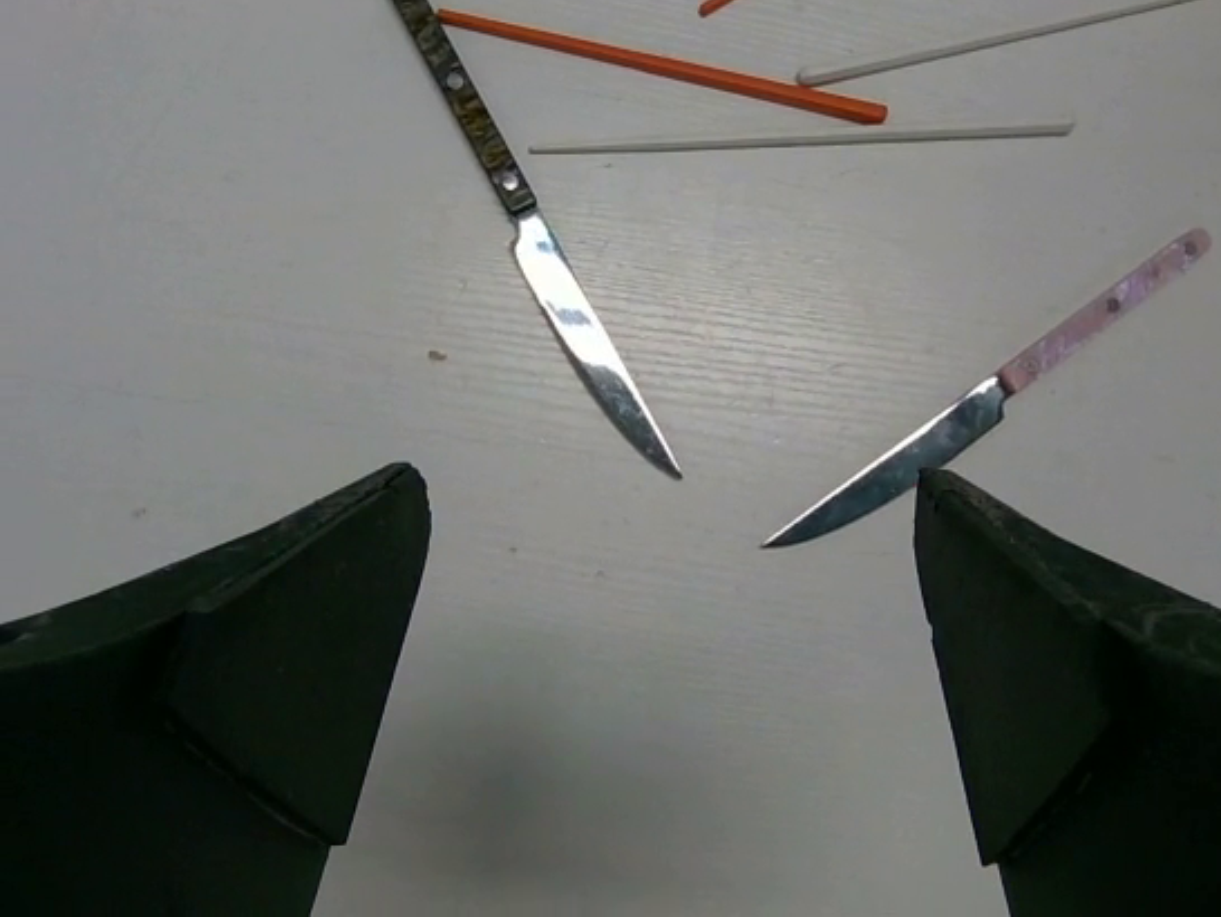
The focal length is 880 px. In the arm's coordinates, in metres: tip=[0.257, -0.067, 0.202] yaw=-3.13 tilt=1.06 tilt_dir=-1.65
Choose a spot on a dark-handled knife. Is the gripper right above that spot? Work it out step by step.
Dark-handled knife: pixel (526, 211)
Where the gripper would land: (608, 512)
Gap right in the picture ~ -0.035 m
Gap up in the picture ~ 0.117 m
Picture right, in the arm's axes = (cos(yaw), sin(yaw)) = (cos(-3.13), sin(-3.13)) = (-1.000, -0.012)
Picture up, in the arm's axes = (-sin(yaw), cos(yaw)) = (0.012, -1.000)
Move = gap right * picture right + gap up * picture up = -0.035 * (-1.000, -0.012) + 0.117 * (0.012, -1.000) = (0.036, -0.117) m
New position = tip + move = (0.257, -0.067) + (0.036, -0.117) = (0.293, -0.184) m
Distance to move = sqrt(0.036**2 + (-0.117)**2) = 0.122 m
Lined up (within 0.02 m)? 0.122 >= 0.02, so no
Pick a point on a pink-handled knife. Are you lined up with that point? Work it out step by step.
Pink-handled knife: pixel (985, 392)
Where the gripper would land: (608, 512)
Gap right in the picture ~ 0.154 m
Gap up in the picture ~ 0.049 m
Picture right, in the arm's axes = (cos(yaw), sin(yaw)) = (cos(-3.13), sin(-3.13)) = (-1.000, -0.012)
Picture up, in the arm's axes = (-sin(yaw), cos(yaw)) = (0.012, -1.000)
Move = gap right * picture right + gap up * picture up = 0.154 * (-1.000, -0.012) + 0.049 * (0.012, -1.000) = (-0.153, -0.051) m
New position = tip + move = (0.257, -0.067) + (-0.153, -0.051) = (0.104, -0.118) m
Distance to move = sqrt((-0.153)**2 + (-0.051)**2) = 0.161 m
Lined up (within 0.02 m)? 0.161 >= 0.02, so no
